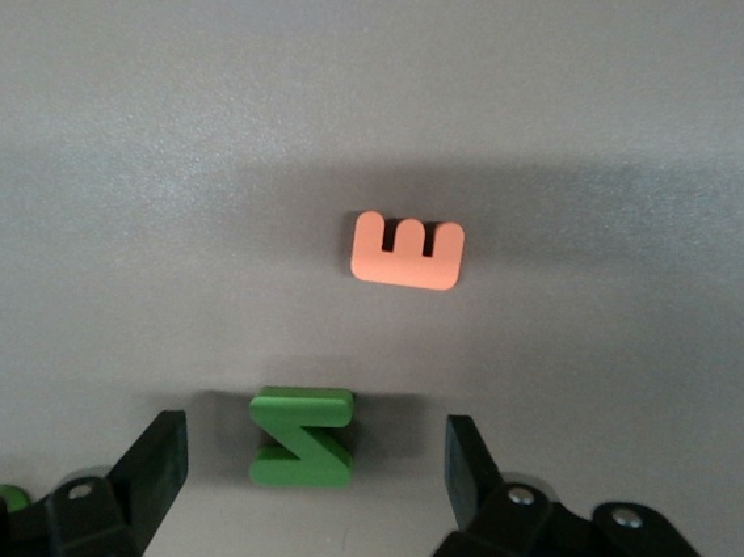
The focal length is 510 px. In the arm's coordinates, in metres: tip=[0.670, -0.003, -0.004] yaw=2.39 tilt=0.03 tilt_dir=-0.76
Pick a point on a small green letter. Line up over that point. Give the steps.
Small green letter: at (310, 459)
Spot straight below the gripper: (316, 443)
Offset right in the image ≈ -0.001 m
Offset up in the image ≈ -0.002 m
Image right, in the arm's axes = (cos(yaw), sin(yaw)) = (cos(2.39), sin(2.39)) = (-0.731, 0.683)
Image up, in the arm's axes = (-sin(yaw), cos(yaw)) = (-0.683, -0.731)
Move = offset right × image right + offset up × image up = -0.001 × (-0.731, 0.683) + (-0.002) × (-0.683, -0.731) = (0.002, 0.001) m
New position = tip + move = (0.670, -0.003) + (0.002, 0.001) = (0.672, -0.002) m
Distance to move = √(0.002² + 0.001²) = 0.002 m
Lined up before moving (within 0.02 m)? 0.002 < 0.02, so yes
